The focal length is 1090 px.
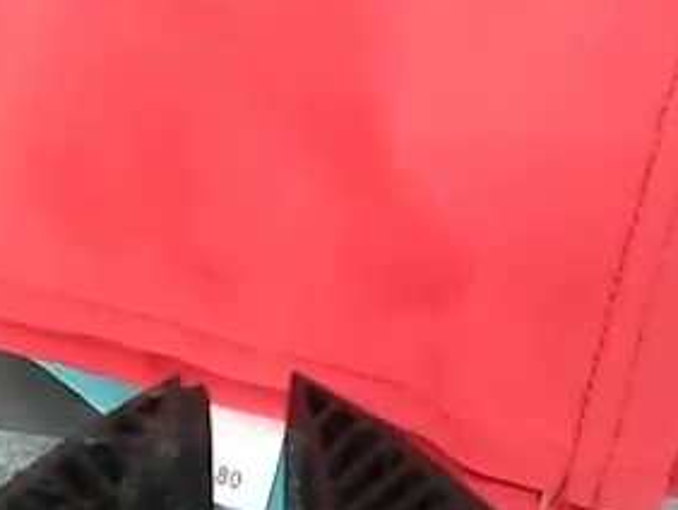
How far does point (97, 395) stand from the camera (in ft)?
0.620

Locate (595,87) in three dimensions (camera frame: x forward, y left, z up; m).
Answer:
(0.184, -0.042, 0.028)

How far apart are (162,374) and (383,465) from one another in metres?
0.058

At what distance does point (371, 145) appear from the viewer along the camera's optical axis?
0.177m

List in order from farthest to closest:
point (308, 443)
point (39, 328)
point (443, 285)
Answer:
point (443, 285) > point (39, 328) > point (308, 443)

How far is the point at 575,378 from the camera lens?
18.4 centimetres

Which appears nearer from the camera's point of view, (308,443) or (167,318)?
(308,443)

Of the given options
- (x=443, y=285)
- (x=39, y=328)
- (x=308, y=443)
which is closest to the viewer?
(x=308, y=443)

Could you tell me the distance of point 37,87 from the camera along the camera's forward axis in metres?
0.156

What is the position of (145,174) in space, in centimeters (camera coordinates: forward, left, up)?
(15.9, 2.8, 1.2)

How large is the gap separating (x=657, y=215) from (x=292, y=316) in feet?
0.209

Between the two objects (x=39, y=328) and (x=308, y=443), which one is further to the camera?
(x=39, y=328)

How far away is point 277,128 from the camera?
17.1cm

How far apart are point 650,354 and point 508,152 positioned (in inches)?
1.61

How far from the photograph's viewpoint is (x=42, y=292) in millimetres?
149

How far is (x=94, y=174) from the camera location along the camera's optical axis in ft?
0.511

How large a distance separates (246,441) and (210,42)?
64 mm

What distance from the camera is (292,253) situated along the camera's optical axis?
16.9 centimetres

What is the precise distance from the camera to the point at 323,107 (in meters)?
0.174

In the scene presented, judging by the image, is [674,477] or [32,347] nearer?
[32,347]

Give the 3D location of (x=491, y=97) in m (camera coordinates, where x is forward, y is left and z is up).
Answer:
(0.182, -0.025, 0.026)

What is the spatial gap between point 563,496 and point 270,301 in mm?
62

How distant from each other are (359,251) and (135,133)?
0.040 meters
